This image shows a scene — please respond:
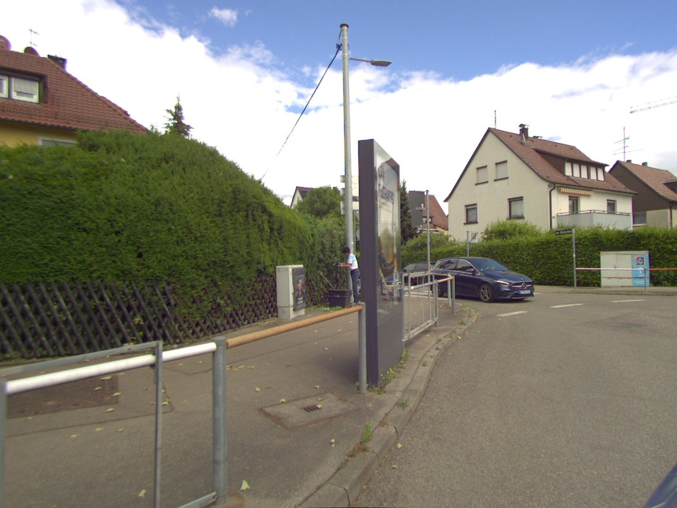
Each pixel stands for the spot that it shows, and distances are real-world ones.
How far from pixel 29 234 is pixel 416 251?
27257 millimetres

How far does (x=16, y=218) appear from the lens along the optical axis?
5226mm

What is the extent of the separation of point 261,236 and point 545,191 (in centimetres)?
2466

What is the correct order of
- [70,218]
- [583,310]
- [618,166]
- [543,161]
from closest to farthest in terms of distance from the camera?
[70,218], [583,310], [543,161], [618,166]

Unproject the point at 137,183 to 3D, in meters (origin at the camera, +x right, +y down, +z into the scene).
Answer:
(-2.77, -0.93, 5.92)

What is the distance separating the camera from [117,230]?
5.78 meters

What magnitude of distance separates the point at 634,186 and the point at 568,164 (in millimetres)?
13365

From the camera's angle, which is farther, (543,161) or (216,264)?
(543,161)

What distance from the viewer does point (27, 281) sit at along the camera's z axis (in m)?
5.36

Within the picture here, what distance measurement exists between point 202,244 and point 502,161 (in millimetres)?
28883

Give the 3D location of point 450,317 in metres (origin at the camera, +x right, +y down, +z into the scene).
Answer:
(2.48, 1.35, 9.19)

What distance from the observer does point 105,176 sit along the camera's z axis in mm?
5778

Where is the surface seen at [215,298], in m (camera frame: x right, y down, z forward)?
(-2.01, 0.69, 6.98)

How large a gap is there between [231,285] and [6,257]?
3111 mm

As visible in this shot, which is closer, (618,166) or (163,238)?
(163,238)

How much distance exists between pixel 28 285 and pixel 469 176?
106ft

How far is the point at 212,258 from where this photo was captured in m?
6.70

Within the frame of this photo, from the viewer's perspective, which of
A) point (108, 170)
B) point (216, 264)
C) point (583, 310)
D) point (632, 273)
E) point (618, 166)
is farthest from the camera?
point (618, 166)

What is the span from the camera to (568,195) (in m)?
28.0

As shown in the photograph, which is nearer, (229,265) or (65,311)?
(65,311)

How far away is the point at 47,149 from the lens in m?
6.09

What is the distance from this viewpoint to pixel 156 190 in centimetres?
600

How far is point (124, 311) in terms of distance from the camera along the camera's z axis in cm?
577
